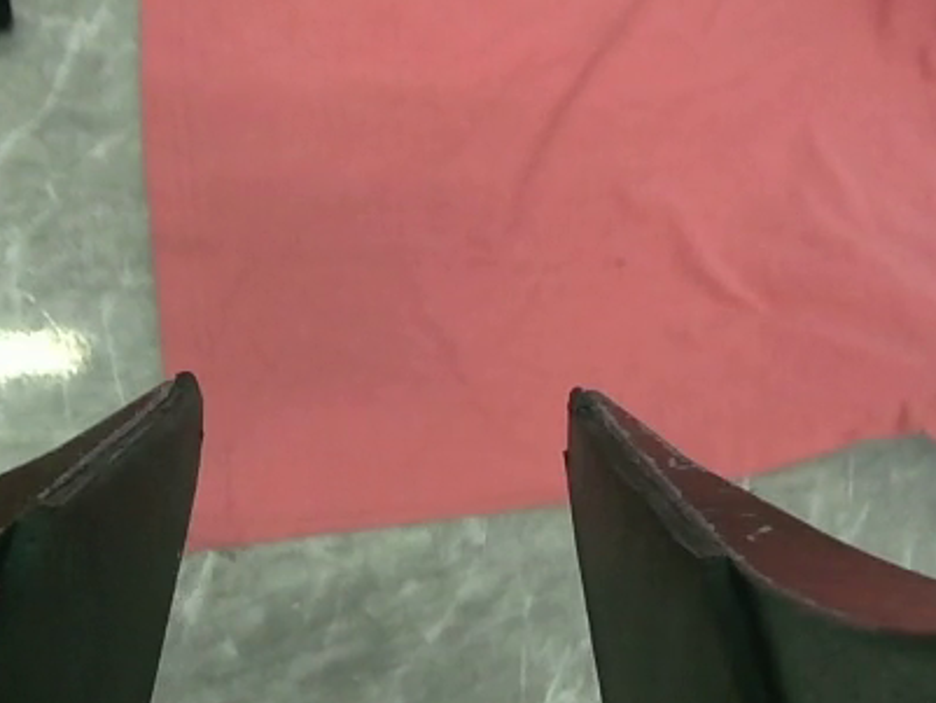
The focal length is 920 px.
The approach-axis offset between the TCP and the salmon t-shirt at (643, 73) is 14.7 inches.
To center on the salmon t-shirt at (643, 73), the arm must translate right.
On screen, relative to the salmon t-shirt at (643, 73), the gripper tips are lower.
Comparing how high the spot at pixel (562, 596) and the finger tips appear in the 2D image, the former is lower.
